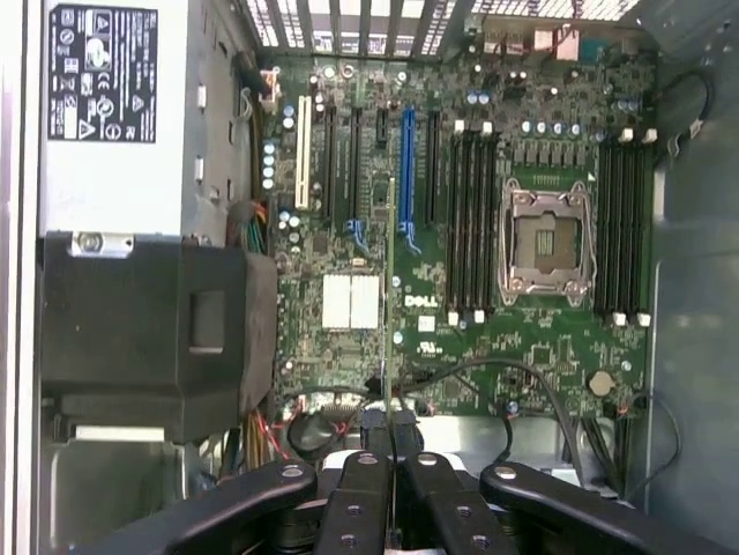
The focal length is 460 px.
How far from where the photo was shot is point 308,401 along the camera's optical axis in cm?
36.9

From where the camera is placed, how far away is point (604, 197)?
0.372m

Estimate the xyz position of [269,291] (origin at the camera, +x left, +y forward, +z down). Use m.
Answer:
(0.068, 0.315, 0.006)

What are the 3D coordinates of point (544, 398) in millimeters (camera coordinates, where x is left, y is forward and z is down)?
(-147, 378, 96)

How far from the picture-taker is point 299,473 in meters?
0.098

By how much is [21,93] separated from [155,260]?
0.100m

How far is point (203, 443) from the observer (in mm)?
263

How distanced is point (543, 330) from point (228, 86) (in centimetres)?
30.0

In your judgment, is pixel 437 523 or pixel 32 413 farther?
pixel 32 413

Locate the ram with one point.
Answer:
(392, 288)

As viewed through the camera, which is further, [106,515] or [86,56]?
[106,515]

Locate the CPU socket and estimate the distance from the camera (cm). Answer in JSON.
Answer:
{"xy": [547, 241], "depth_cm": 37.3}

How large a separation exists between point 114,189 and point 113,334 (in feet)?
0.228

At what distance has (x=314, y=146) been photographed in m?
0.365

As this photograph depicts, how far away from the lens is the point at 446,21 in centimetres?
31.0

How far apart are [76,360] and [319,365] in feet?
0.608

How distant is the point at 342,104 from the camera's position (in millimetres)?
366

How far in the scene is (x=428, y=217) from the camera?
0.364m

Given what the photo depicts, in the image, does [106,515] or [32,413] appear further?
[106,515]
